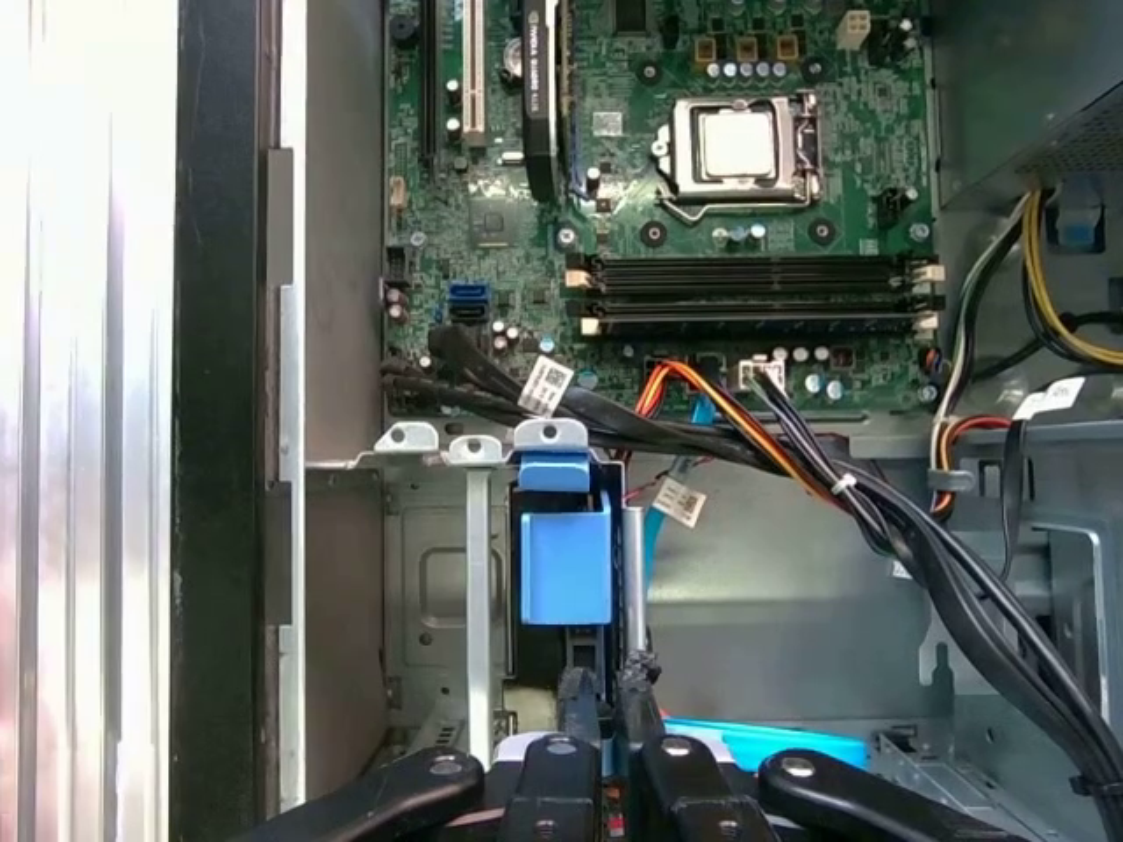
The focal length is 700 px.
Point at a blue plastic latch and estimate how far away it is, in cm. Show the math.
Pixel: (567, 544)
Endpoints: (566, 513), (566, 623)
Size in pixels = 623 - 513 = 110 px
Real size: about 2.6 cm
Depth = focal length * real size / size in pixels = 700 * 2.6 / 110 = 16.5 cm
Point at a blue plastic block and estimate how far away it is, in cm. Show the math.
Pixel: (544, 472)
Endpoints: (518, 472), (588, 472)
Size in pixels = 588 - 518 = 70 px
Real size: about 1.6 cm
Depth = focal length * real size / size in pixels = 700 * 1.6 / 70 = 16.0 cm
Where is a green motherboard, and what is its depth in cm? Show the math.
Pixel: (469, 227)
Endpoints: (388, 206), (932, 206)
Size in pixels = 932 - 388 = 544 px
Real size: about 24.3 cm
Depth = focal length * real size / size in pixels = 700 * 24.3 / 544 = 31.3 cm
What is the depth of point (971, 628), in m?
0.200
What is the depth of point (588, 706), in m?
0.146
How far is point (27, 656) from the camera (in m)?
0.319
